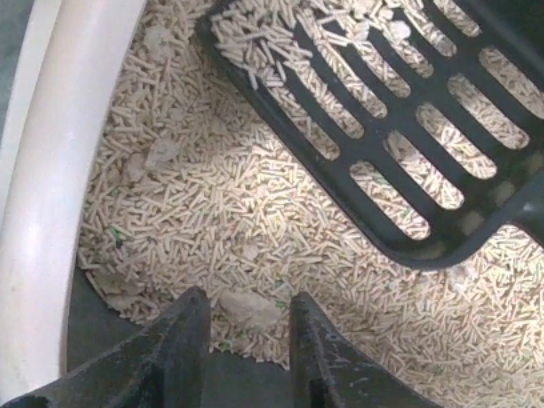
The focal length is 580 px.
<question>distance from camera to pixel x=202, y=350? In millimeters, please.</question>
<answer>130 mm</answer>
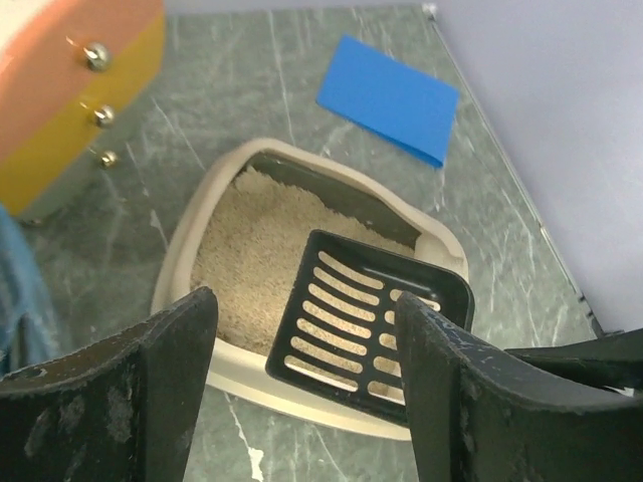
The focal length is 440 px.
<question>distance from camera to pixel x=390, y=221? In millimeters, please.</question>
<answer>579 mm</answer>
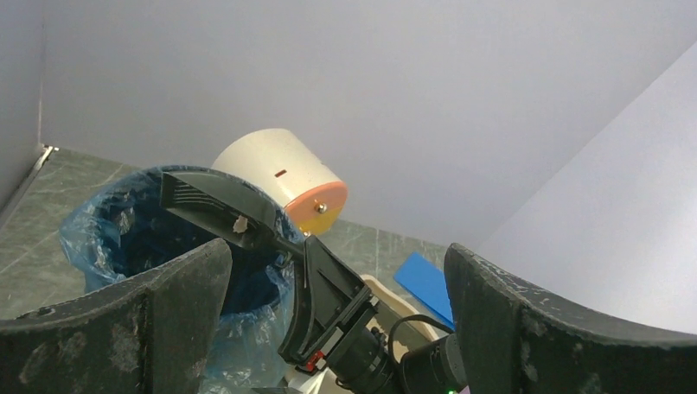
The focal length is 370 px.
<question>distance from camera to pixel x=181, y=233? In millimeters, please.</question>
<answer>556 mm</answer>
